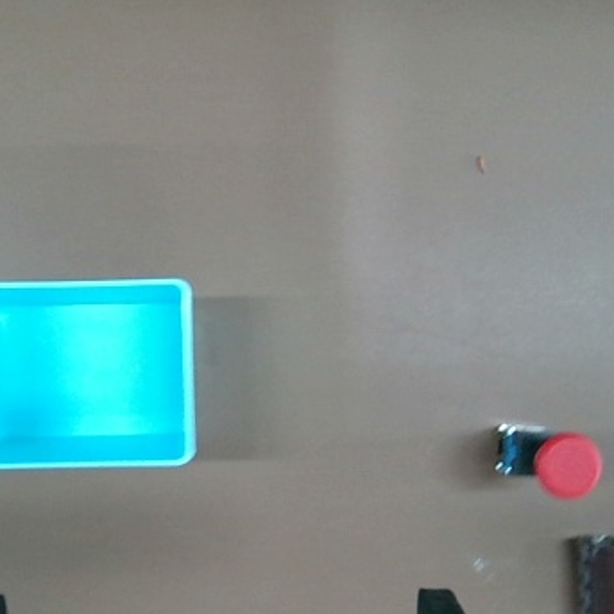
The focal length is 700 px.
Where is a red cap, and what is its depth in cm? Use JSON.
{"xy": [570, 464], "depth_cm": 40.1}
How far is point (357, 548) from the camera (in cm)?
47.5
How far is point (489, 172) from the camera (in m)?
0.475
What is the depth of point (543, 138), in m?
0.475
